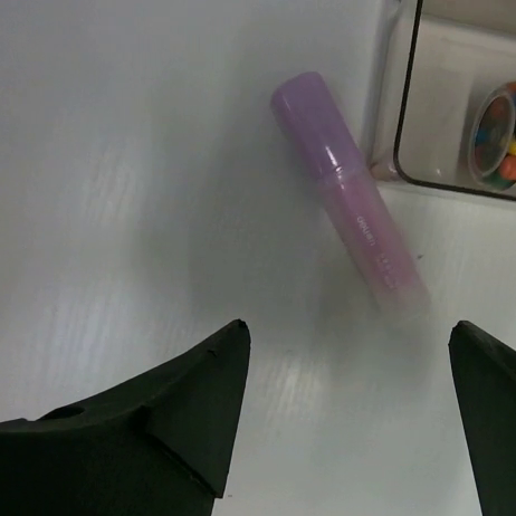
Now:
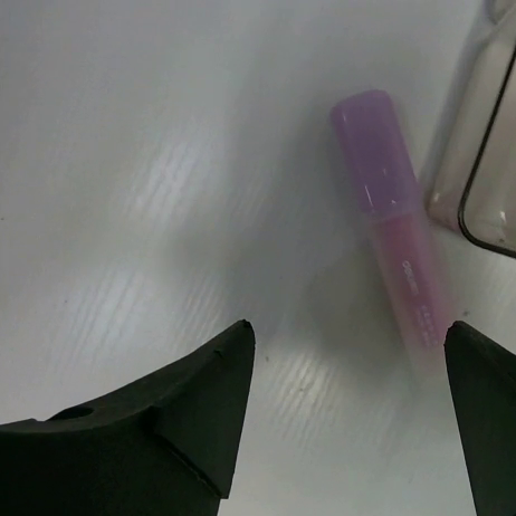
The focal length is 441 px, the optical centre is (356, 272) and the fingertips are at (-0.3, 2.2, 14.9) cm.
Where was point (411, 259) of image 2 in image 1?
[364, 214]
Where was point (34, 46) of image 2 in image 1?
out of view
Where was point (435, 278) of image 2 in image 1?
[387, 228]
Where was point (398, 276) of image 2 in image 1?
[354, 231]
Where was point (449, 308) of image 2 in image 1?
[404, 252]
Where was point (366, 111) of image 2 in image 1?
[303, 91]
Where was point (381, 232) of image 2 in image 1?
[333, 196]
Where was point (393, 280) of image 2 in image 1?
[350, 236]
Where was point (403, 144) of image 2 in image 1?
[340, 117]
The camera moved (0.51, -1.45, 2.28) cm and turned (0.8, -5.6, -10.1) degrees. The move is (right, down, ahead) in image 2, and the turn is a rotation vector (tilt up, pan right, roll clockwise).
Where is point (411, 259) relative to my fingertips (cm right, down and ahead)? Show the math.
Match in image 1: (364, 214)
Lens distortion: small
Without the rotation = (364, 214) rotated by (-0.8, 5.6, 10.1) degrees = (417, 226)
Disparity in y = 226 - 259 = -33 px
Pixels from centre = 226 - 272 = -46 px
Depth = (focal length * move down - pixels from centre * move ahead) / disparity = (441 * (-1.45) - (-46) * 2.28) / (-33) = (-639.45 - (-104.88)) / (-33) = -534.57 / (-33) = 16.2 cm
Right of the camera = (x - centre x) * depth / focal length = (411 - 356) * 16.2 / 441 = 2.0 cm
Down from the camera = (y - centre y) * depth / focal length = (259 - 272) * 16.2 / 441 = -0.5 cm
From the fingertips = (right, down, depth) - fingertips = (2.0, -0.5, 16.2) - (-0.3, 2.2, 14.9) = (2.3, -2.7, 1.3) cm
If I closed now, would that point be between the fingertips? no
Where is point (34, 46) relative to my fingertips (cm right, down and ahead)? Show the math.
Match in image 1: out of view, so can't triangulate
Depth by eye: about 16.5 cm
Right of the camera: about -12.2 cm
Down from the camera: about -8.6 cm
From the fingertips = (right, down, depth) - fingertips = (-12.2, -8.6, 16.5) - (-0.3, 2.2, 14.9) = (-11.9, -10.8, 1.6) cm
If I closed now, would that point be between the fingertips? no
